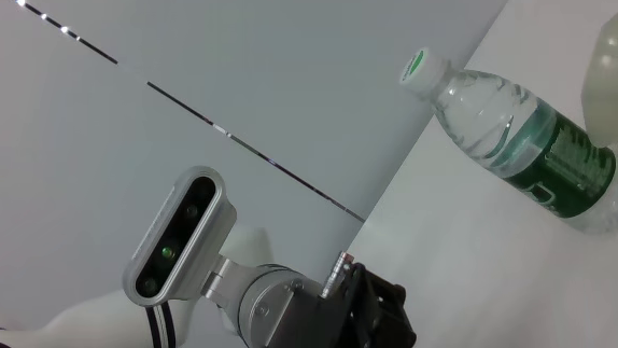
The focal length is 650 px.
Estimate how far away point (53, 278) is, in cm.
85.3
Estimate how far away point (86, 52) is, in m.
0.83
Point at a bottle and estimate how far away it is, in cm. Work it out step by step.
Pixel: (494, 119)
Edge pixels: (494, 172), (541, 100)
Apparent size = √((541 − 494)² + (172 − 100)²) = 86 px
Actual size ≈ 5.7 cm
Depth = focal length × actual size ÷ apparent size = 650 × 5.7 ÷ 86 = 43.1 cm
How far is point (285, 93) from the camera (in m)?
0.87
